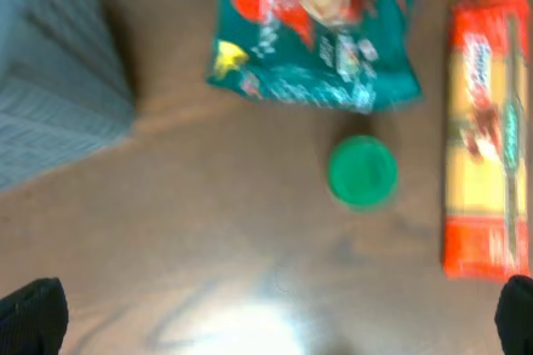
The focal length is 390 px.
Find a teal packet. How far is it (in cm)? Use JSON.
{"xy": [316, 5], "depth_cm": 40.3}
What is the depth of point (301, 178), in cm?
45.3
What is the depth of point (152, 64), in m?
0.48
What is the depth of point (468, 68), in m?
0.43
